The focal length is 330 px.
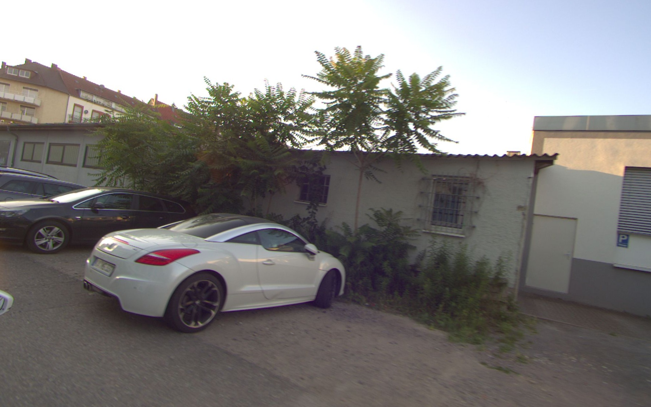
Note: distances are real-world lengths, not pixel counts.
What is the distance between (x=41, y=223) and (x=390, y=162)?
7.46m

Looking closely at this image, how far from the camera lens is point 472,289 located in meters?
6.47

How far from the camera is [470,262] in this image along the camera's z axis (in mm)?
6785

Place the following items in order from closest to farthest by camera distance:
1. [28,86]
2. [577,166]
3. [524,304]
[524,304] → [577,166] → [28,86]

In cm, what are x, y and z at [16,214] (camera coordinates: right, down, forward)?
(-592, 3, 638)

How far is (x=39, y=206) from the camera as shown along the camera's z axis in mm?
6644

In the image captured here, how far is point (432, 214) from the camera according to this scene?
7.62 meters

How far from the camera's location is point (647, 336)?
5965mm

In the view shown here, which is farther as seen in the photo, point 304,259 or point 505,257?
point 505,257

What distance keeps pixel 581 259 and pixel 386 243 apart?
18.5 ft

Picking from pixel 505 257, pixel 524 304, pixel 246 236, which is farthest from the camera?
pixel 524 304

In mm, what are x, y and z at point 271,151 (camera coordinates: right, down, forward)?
(-1358, -1463, 8252)

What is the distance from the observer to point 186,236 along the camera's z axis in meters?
4.21

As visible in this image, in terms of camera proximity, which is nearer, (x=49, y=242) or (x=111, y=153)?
(x=49, y=242)

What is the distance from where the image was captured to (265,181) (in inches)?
323

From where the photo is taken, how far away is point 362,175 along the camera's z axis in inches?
299

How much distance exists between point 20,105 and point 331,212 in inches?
2643

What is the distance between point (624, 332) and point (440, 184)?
424cm

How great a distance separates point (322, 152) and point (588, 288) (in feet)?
25.9

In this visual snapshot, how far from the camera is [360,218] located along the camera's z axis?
8367mm

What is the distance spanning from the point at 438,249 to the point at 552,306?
10.1ft

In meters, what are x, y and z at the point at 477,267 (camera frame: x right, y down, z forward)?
(3.12, 1.08, 6.92)

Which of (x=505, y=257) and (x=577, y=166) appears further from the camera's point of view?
(x=577, y=166)
